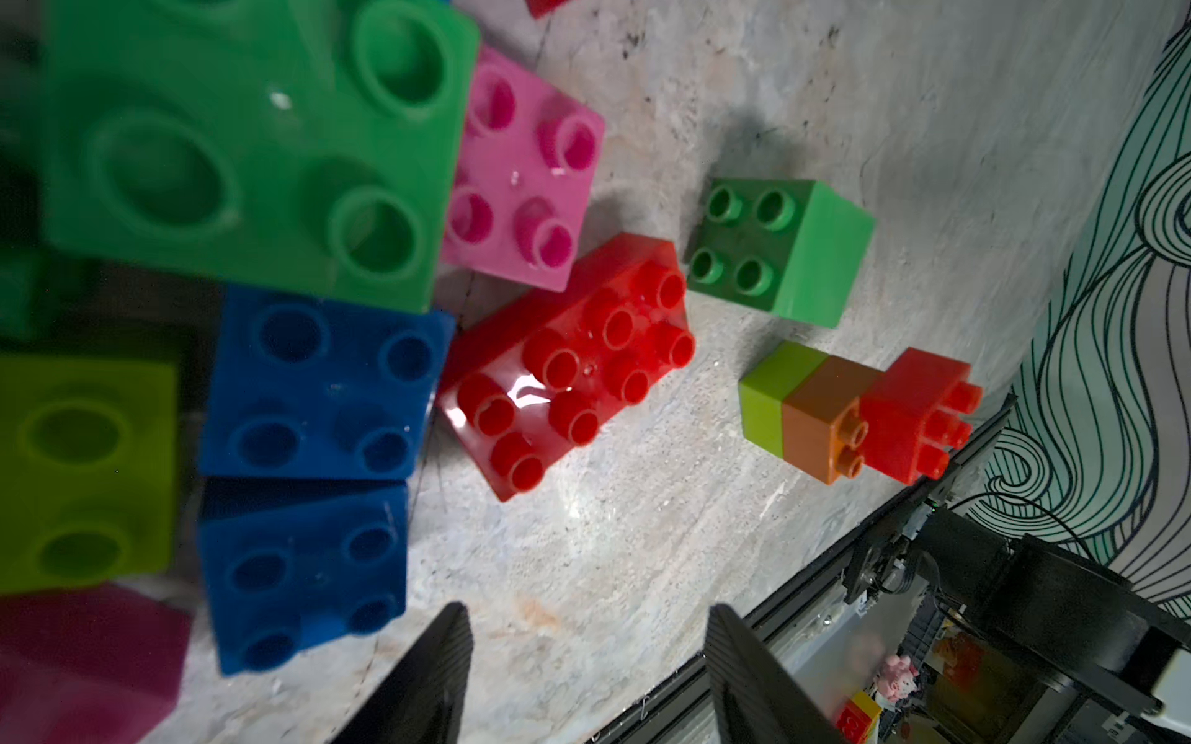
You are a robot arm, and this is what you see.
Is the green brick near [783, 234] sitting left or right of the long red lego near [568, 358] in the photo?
Right.
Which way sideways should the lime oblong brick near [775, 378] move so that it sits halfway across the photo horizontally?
Left.
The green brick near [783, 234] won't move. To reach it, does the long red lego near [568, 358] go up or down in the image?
Up.
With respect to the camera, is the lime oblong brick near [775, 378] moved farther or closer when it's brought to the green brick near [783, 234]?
Closer.
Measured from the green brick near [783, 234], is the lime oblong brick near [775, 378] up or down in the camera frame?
Down.
